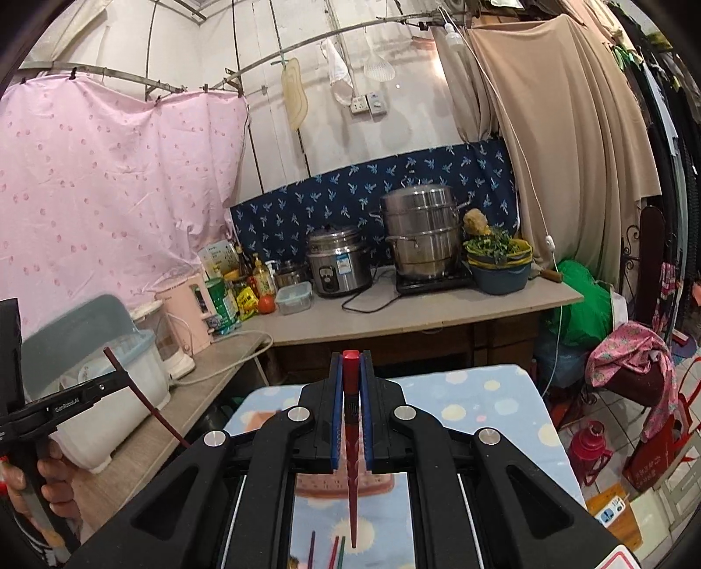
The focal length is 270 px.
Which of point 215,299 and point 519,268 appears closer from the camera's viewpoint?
point 519,268

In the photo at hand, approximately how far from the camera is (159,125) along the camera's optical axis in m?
0.806

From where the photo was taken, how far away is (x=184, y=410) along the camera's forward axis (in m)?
0.505

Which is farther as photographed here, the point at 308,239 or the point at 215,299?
the point at 308,239

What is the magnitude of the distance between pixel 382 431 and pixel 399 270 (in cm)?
96.1

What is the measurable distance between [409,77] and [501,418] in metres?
1.486

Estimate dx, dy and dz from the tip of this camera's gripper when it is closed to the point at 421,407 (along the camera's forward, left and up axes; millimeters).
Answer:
(356, -133, -184)

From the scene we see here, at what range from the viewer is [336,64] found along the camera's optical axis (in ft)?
2.829

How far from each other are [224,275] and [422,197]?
0.978 m

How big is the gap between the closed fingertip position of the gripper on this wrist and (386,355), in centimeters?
80.7

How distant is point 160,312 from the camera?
67.3 centimetres

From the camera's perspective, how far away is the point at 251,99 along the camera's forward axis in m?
1.172

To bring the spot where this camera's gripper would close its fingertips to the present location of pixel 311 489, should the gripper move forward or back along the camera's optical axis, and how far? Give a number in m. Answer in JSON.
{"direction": "forward", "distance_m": 0.205}

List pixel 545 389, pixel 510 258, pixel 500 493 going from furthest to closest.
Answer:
pixel 545 389 > pixel 510 258 > pixel 500 493

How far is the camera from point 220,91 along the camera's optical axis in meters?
0.987

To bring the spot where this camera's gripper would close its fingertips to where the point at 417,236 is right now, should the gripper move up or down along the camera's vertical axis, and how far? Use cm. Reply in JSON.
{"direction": "up", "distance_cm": 23.0}

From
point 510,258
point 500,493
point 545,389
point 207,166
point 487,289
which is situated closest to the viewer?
point 500,493

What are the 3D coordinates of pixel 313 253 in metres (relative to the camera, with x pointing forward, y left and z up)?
(1.077, 0.158, 0.163)

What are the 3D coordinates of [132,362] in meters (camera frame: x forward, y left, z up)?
(0.437, 0.484, -0.150)

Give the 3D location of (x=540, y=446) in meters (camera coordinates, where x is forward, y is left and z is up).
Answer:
(0.302, -0.299, -0.242)

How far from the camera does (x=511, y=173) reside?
981 millimetres

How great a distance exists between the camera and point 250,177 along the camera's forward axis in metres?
1.349

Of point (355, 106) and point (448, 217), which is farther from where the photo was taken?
point (355, 106)

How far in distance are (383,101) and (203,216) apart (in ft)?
3.434

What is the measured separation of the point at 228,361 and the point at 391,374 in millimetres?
594

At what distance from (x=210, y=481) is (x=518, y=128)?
4.292 ft

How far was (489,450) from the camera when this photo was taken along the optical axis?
0.054m
